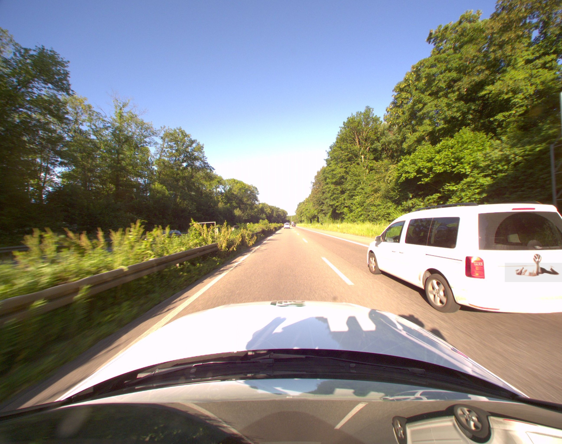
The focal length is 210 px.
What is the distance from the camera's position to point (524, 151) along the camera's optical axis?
11266mm

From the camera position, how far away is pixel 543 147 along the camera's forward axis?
10.1m

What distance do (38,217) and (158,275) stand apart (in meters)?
20.7

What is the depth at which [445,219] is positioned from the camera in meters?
3.55

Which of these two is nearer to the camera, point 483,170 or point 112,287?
point 112,287

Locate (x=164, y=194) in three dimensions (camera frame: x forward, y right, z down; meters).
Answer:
(33.12, -19.00, -4.05)

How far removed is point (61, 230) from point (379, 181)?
3486cm

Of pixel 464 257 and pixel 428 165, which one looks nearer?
pixel 464 257

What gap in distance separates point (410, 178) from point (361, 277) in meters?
15.1

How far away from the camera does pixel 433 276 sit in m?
3.69

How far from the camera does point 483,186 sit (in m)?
13.3

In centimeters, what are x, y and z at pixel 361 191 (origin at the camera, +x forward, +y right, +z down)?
(3424, 1245, -468)

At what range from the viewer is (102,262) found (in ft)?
14.7

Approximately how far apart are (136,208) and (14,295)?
31894mm

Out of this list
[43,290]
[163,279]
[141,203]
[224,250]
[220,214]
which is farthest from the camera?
[220,214]

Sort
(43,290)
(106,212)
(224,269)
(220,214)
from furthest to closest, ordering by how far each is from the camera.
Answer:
(220,214), (106,212), (224,269), (43,290)

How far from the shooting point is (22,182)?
53.8ft

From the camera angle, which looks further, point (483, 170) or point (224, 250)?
point (483, 170)

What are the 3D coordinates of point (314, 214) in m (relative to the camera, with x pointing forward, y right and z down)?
(73.01, 10.44, -2.09)

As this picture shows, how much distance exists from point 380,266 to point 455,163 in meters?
13.8

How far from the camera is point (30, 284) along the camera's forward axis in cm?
259

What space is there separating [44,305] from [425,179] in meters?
21.0

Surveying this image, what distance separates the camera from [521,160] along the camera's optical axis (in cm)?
1071
